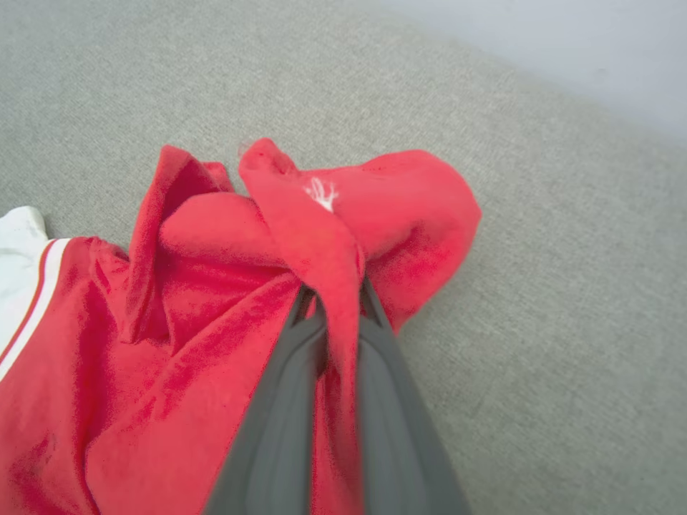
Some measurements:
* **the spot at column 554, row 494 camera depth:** 160 mm
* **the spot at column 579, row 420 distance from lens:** 171 mm
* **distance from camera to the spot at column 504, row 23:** 422 mm
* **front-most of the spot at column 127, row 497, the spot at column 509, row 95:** The spot at column 127, row 497
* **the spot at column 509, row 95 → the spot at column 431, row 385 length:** 222 mm
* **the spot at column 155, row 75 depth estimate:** 264 mm
